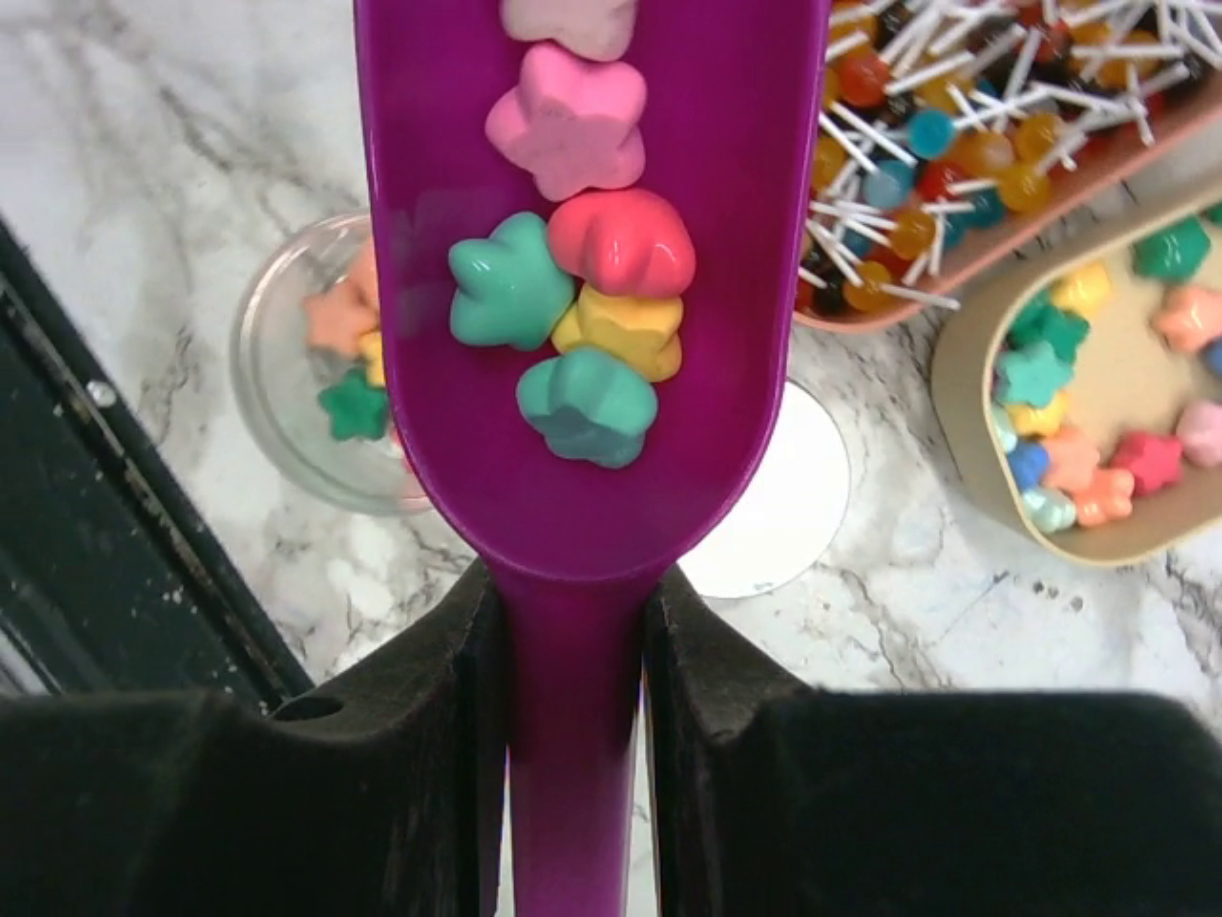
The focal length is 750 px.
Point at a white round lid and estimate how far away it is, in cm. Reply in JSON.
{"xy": [793, 507], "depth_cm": 26.6}
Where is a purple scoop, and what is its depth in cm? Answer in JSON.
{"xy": [573, 478], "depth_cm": 12.9}
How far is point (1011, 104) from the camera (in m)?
0.226
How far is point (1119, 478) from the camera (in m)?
0.260
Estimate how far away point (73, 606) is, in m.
0.264
